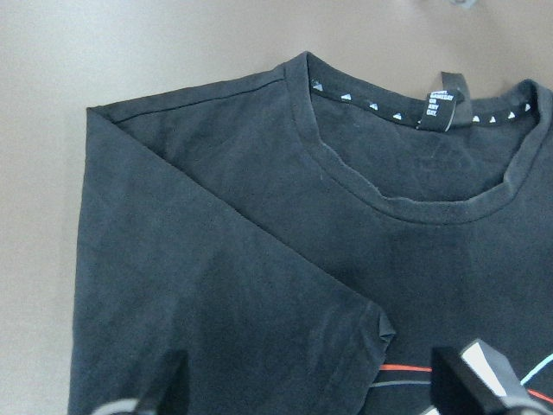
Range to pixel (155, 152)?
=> Along the camera's viewing axis, pixel (155, 152) is 24 centimetres out.
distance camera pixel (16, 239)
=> The depth at pixel (16, 239) is 22 centimetres.
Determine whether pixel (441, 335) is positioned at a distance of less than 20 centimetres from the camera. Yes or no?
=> no
